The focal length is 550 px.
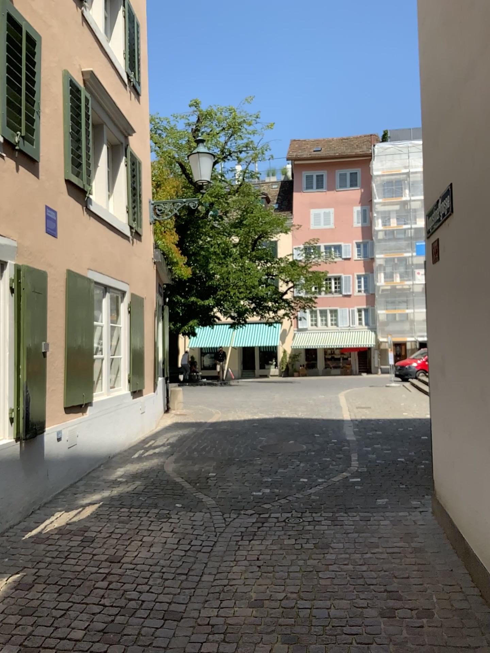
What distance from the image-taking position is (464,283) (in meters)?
3.69

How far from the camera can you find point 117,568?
376cm

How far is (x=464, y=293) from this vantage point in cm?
370

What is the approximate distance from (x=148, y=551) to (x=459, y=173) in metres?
3.41

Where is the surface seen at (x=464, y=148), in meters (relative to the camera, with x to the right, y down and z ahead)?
(1.35, -1.09, 3.38)

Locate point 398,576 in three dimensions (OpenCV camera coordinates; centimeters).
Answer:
(97, 160, 347)

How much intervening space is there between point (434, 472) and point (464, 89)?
2.67 m

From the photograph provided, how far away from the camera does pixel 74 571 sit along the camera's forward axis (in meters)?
3.71

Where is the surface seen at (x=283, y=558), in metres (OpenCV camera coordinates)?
(0.26, 1.65, 3.86)

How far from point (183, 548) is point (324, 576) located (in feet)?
3.67

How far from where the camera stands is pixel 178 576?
3646 mm

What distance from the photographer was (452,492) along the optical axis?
3.80m

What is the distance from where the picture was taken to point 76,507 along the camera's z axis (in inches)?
194

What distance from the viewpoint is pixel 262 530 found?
173 inches

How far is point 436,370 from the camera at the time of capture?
403 cm
